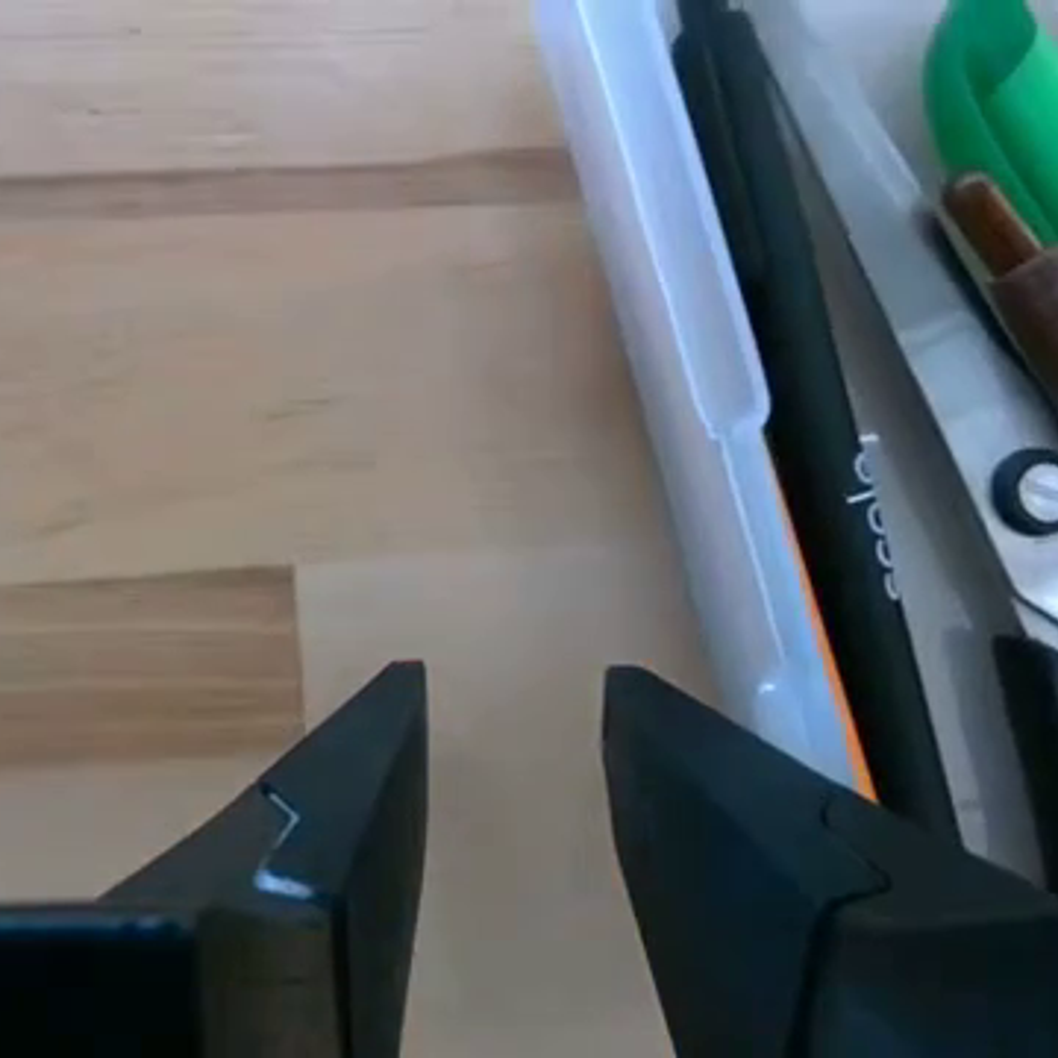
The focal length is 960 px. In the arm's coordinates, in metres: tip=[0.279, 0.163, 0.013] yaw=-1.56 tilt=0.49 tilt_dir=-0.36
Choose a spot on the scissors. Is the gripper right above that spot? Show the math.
Scissors: at (1041, 495)
Spot straight below the gripper: (500, 699)
Gap right in the image ≈ 0.060 m
Gap up in the image ≈ 0.023 m
Image right, in the arm's axes = (cos(yaw), sin(yaw)) = (cos(-1.56), sin(-1.56)) = (0.011, -1.000)
Image up, in the arm's axes = (-sin(yaw), cos(yaw)) = (1.000, 0.011)
Move = gap right × image right + gap up × image up = 0.060 × (0.011, -1.000) + 0.023 × (1.000, 0.011) = (0.024, -0.060) m
Goal = tip + move = (0.279, 0.163) + (0.024, -0.060) = (0.303, 0.103) m
Length of the move = √(0.024² + (-0.060)²) = 0.065 m
Lined up (within 0.02 m)? 0.065 ≥ 0.02, so no
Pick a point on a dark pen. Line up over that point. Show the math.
Dark pen: at (809, 442)
Spot straight below the gripper: (500, 699)
Gap right in the image ≈ 0.030 m
Gap up in the image ≈ 0.029 m
Image right, in the arm's axes = (cos(yaw), sin(yaw)) = (cos(-1.56), sin(-1.56)) = (0.011, -1.000)
Image up, in the arm's axes = (-sin(yaw), cos(yaw)) = (1.000, 0.011)
Move = gap right × image right + gap up × image up = 0.030 × (0.011, -1.000) + 0.029 × (1.000, 0.011) = (0.029, -0.030) m
Goal = tip + move = (0.279, 0.163) + (0.029, -0.030) = (0.308, 0.133) m
Length of the move = √(0.029² + (-0.030)²) = 0.042 m
Lined up before moving (within 0.02 m)? 0.042 ≥ 0.02, so no
